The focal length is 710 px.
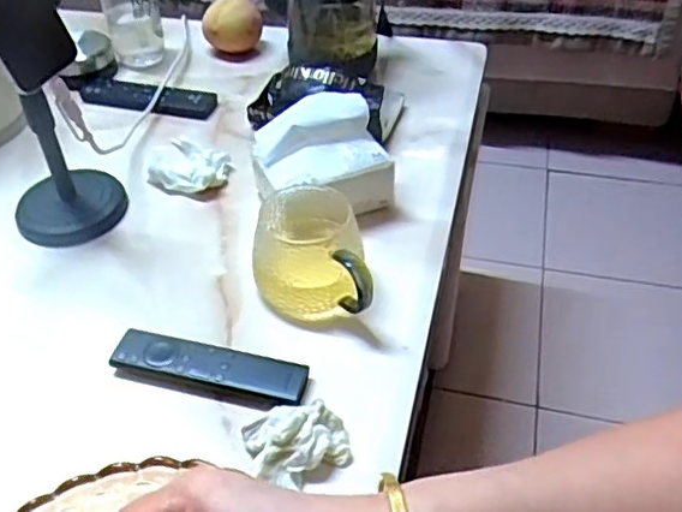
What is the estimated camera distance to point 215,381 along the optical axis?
55.2 centimetres

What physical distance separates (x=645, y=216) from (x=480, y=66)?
0.749 meters

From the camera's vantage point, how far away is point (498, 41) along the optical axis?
138.0 cm

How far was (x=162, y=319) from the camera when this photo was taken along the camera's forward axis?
61.6 cm

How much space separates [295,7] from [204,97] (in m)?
0.154

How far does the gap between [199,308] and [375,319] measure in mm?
155

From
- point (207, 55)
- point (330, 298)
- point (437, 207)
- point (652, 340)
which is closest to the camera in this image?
point (330, 298)

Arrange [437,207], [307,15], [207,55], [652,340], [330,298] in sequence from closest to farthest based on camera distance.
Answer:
[330,298]
[437,207]
[307,15]
[207,55]
[652,340]

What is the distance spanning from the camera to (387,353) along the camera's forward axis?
590 mm

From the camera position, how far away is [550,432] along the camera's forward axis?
1105 mm

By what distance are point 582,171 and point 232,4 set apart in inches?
35.98

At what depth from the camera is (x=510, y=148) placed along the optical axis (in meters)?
1.560

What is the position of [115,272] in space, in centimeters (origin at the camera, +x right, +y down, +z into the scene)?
(-21.0, 1.5, 65.5)

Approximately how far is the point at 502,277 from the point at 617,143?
51.2 centimetres

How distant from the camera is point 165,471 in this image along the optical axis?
0.433m

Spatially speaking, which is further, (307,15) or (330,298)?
(307,15)

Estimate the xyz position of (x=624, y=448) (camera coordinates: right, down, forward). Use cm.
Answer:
(13.8, 9.4, 35.3)

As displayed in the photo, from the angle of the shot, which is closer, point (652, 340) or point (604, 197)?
point (652, 340)

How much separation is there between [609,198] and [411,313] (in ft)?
3.502

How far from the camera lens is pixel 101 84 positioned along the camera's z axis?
34.73 inches

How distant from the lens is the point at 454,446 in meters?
1.099

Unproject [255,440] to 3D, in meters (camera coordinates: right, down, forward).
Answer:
(-0.063, 0.134, 0.515)

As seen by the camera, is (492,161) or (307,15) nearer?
(307,15)
